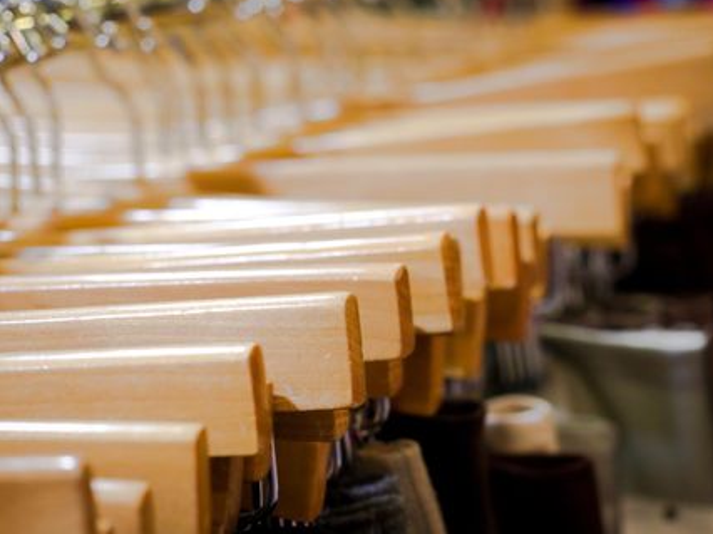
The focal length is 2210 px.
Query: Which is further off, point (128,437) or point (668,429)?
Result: point (668,429)
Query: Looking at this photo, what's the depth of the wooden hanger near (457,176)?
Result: 42 in
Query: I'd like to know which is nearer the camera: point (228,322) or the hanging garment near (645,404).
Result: point (228,322)
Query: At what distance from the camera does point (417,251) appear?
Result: 34 in
